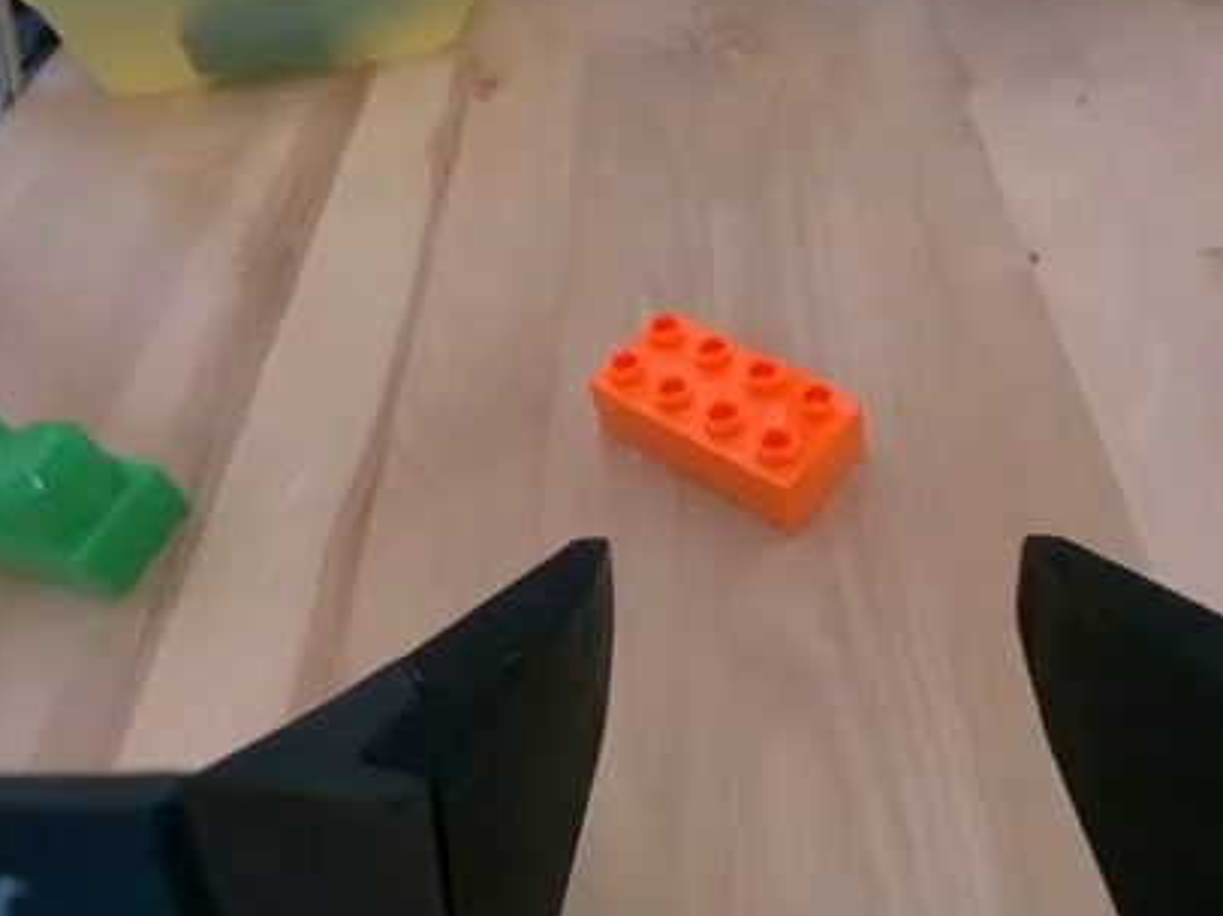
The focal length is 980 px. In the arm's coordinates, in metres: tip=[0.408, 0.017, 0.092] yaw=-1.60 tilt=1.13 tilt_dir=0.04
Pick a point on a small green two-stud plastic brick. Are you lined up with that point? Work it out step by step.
Small green two-stud plastic brick: at (46, 510)
Going straight down, the gripper lands at: (854, 875)
Error right in the picture ≈ -0.181 m
Error up in the picture ≈ 0.080 m
Picture right, in the arm's axes = (cos(yaw), sin(yaw)) = (cos(-1.60), sin(-1.60)) = (-0.029, -1.000)
Picture up, in the arm's axes = (-sin(yaw), cos(yaw)) = (1.000, -0.029)
Move = error right * picture right + error up * picture up = -0.181 * (-0.029, -1.000) + 0.080 * (1.000, -0.029) = (0.085, 0.179) m
New position = tip + move = (0.408, 0.017) + (0.085, 0.179) = (0.493, 0.196) m
Distance to move = sqrt(0.085^2 + 0.179^2) = 0.198 m
Lined up (within 0.02 m)? 0.198 >= 0.02, so no
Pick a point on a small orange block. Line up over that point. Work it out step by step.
Small orange block: at (736, 417)
Going straight down, the gripper lands at: (854, 875)
Error right in the picture ≈ -0.017 m
Error up in the picture ≈ 0.094 m
Picture right, in the arm's axes = (cos(yaw), sin(yaw)) = (cos(-1.60), sin(-1.60)) = (-0.029, -1.000)
Picture up, in the arm's axes = (-sin(yaw), cos(yaw)) = (1.000, -0.029)
Move = error right * picture right + error up * picture up = -0.017 * (-0.029, -1.000) + 0.094 * (1.000, -0.029) = (0.094, 0.014) m
New position = tip + move = (0.408, 0.017) + (0.094, 0.014) = (0.502, 0.031) m
Distance to move = sqrt(0.094^2 + 0.014^2) = 0.095 m
Lined up before moving (within 0.02 m)? 0.095 >= 0.02, so no
